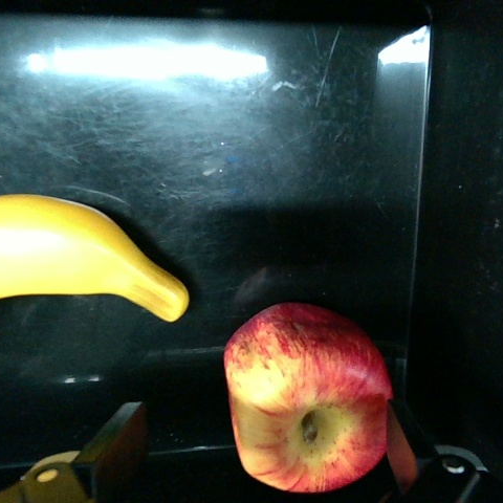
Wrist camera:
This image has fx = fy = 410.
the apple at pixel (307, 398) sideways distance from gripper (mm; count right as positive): 15
